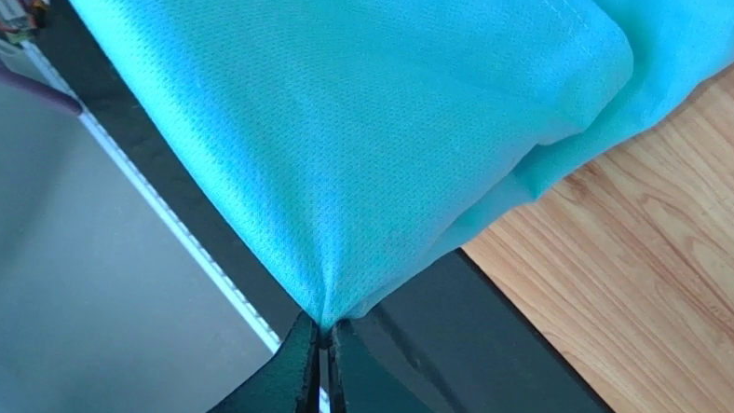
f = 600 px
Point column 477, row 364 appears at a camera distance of 298 millimeters.
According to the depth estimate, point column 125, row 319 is 403 millimeters from the camera.
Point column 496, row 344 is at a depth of 292 millimeters.
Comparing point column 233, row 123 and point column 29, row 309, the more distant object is point column 29, row 309.
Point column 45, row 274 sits 435 millimeters from the camera.
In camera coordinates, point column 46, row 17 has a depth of 387 millimeters.
